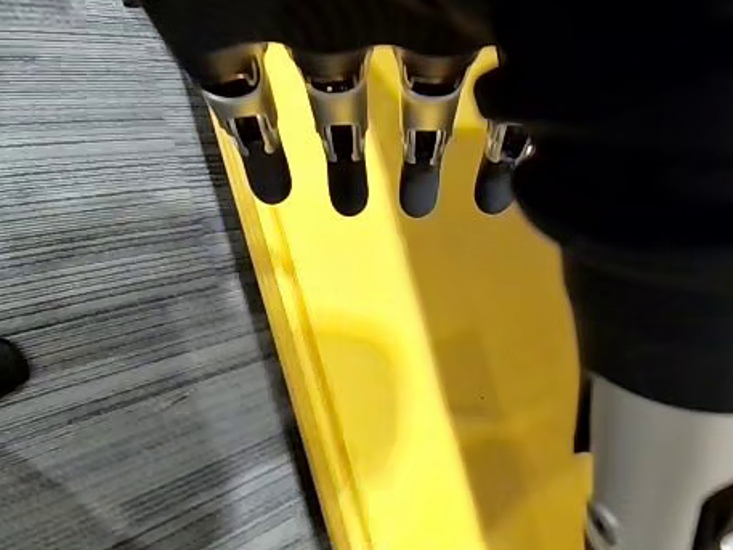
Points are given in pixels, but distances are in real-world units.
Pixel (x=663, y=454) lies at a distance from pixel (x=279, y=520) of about 59cm.
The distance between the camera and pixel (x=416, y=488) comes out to 44cm.
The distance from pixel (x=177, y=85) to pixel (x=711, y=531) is 67cm.
